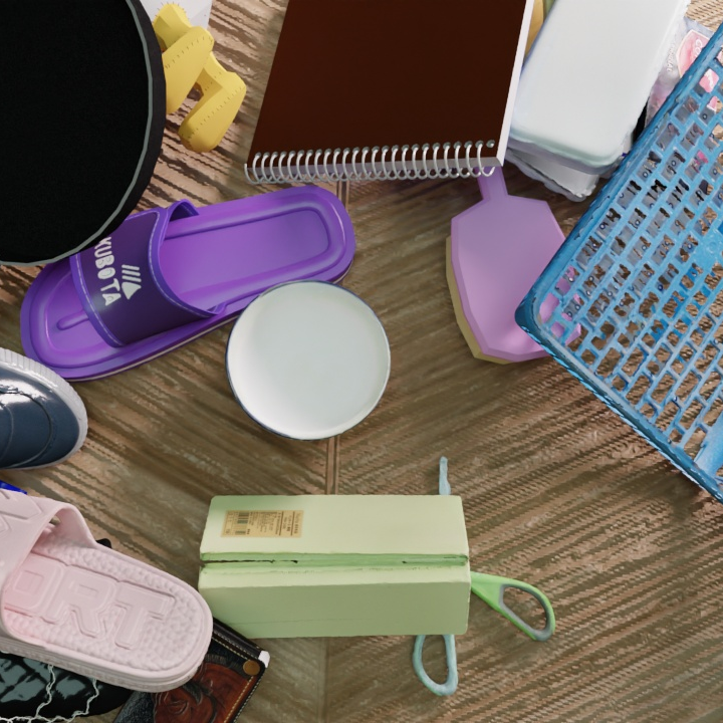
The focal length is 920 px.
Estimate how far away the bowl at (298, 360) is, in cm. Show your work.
Edges: (225, 360), (391, 360)
Actual size across the view ≈ 12.3 cm
Size in the image = 391 - 225 = 166 px
Distance from the camera = focal length · actual size / size in the image = 920 · 12.3 / 166 = 68.2 cm
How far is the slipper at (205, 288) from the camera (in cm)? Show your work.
Edges: (21, 343), (344, 205)
Actual size across the view ≈ 26.1 cm
Size in the image = √((344 - 21)² + (343 - 205)²) = 351 px
Distance from the camera = focal length · actual size / size in the image = 920 · 26.1 / 351 = 68.4 cm
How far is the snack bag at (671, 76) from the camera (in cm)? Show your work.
Edges: (709, 29), (643, 126)
Actual size across the view ≈ 9.5 cm
Size in the image = √((709 - 643)² + (126 - 29)²) = 117 px
Distance from the camera = focal length · actual size / size in the image = 920 · 9.5 / 117 = 74.7 cm
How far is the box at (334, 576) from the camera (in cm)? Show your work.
Edges: (198, 575), (470, 573)
Actual size across the view ≈ 19.4 cm
Size in the image = √((470 - 198)² + (575 - 573)²) = 272 px
Distance from the camera = focal length · actual size / size in the image = 920 · 19.4 / 272 = 65.6 cm
